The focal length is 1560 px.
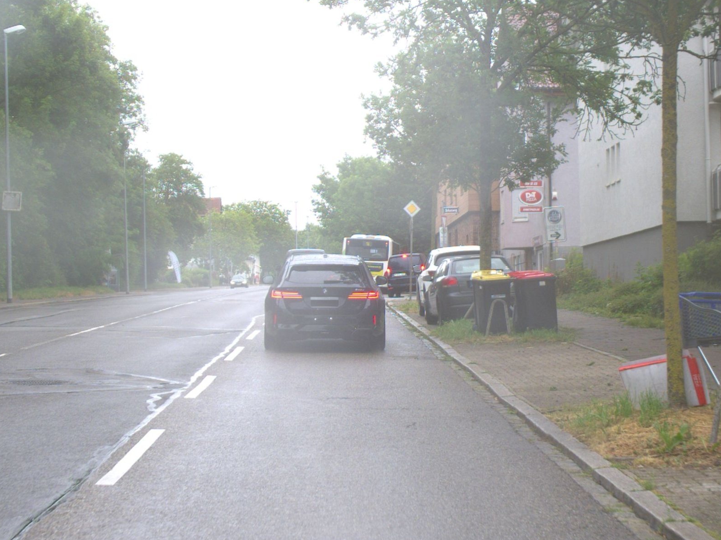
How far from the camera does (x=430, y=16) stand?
94.6 feet

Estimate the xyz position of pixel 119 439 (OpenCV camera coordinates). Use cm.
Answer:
(-198, 139, 1281)

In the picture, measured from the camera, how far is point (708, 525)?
8757 mm

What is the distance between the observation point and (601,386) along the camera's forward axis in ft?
56.8

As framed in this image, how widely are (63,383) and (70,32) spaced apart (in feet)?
194

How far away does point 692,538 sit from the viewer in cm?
820

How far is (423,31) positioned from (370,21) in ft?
3.54

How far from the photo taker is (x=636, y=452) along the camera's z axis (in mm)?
11408

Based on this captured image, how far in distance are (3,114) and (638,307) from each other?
1378 inches

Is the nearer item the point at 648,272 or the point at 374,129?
the point at 648,272

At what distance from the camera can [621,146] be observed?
42111mm

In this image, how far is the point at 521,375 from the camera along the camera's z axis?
64.0 feet

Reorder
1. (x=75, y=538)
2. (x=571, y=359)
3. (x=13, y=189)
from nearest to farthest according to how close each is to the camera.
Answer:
(x=75, y=538), (x=571, y=359), (x=13, y=189)

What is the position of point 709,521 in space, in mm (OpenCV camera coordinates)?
(1961, 1405, 8829)

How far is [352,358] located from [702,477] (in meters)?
13.1

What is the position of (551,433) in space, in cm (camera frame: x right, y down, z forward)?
(162, 138, 1331)

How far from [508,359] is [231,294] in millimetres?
4289

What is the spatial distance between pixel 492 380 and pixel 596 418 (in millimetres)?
5177

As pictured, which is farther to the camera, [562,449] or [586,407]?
[586,407]

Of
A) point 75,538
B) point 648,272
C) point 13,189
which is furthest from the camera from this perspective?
point 13,189

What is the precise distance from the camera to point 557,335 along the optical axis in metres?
25.7

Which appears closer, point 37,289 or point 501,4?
point 501,4

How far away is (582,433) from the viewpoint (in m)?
12.7
